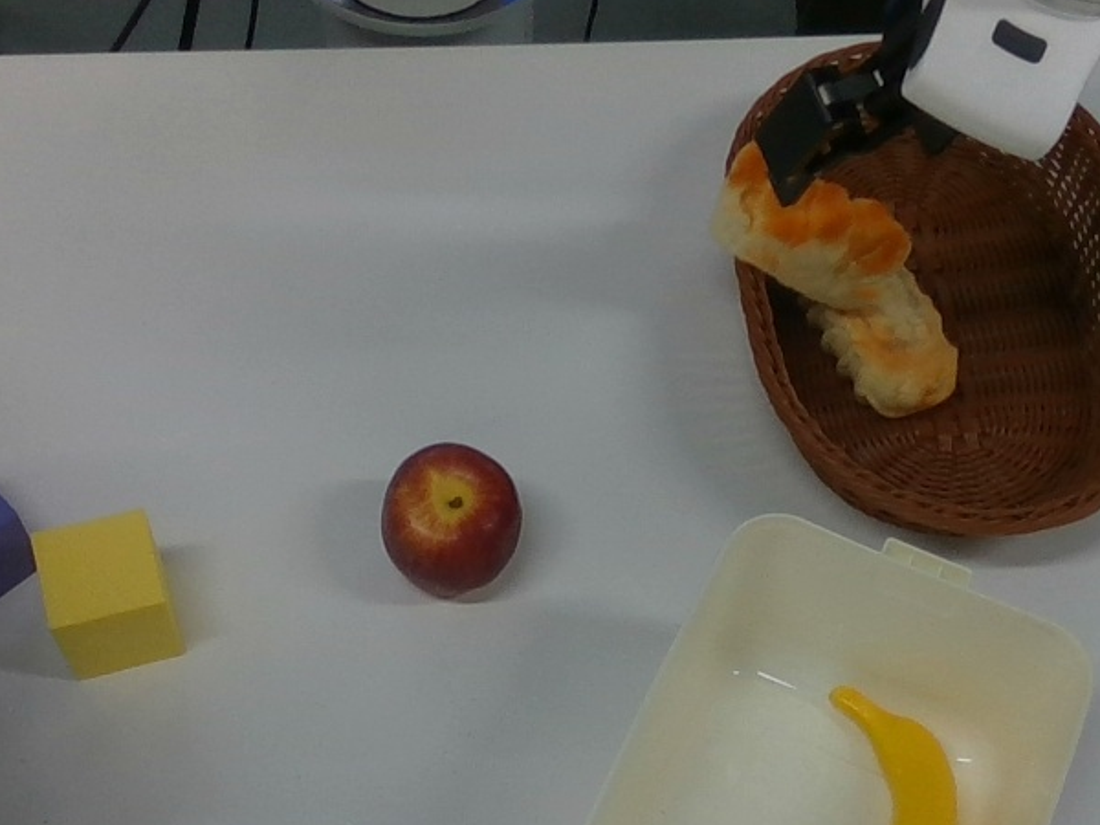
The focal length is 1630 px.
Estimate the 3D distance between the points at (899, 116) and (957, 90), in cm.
12.4
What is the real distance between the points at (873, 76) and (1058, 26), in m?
0.117
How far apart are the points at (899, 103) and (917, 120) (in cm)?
1.3
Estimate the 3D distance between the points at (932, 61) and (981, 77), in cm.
2.0
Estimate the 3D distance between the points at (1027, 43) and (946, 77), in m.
0.034
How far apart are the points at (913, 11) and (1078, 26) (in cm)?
8.4
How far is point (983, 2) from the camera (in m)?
0.624
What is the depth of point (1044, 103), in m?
0.630
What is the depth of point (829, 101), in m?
0.721
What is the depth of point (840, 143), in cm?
76.6
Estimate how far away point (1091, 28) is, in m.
0.629
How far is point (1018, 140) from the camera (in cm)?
63.7
